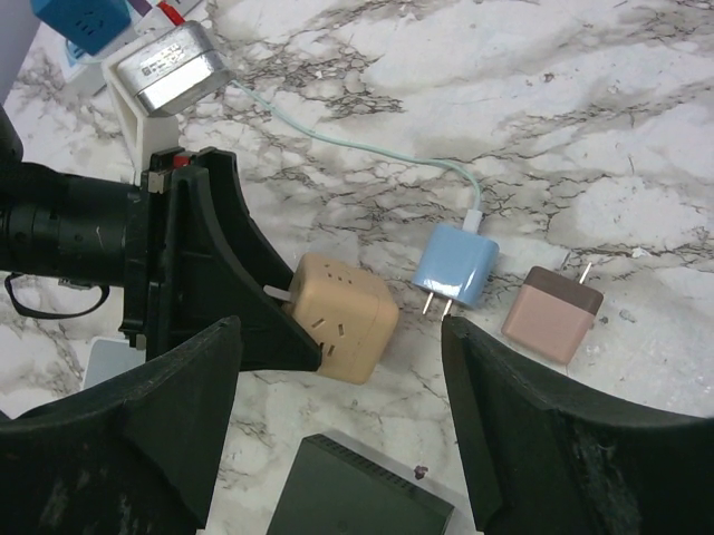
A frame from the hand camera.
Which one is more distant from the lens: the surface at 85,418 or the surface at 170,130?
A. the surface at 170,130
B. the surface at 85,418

A

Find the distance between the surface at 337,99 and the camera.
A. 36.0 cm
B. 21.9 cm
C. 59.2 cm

A

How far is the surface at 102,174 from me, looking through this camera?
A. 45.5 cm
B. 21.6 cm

A

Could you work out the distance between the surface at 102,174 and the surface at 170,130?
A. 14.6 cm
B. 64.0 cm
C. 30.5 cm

C

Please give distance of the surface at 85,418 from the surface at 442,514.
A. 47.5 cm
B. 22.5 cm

B

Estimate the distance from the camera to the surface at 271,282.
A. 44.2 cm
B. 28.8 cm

B

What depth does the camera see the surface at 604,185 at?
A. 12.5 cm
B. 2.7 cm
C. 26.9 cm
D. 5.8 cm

C

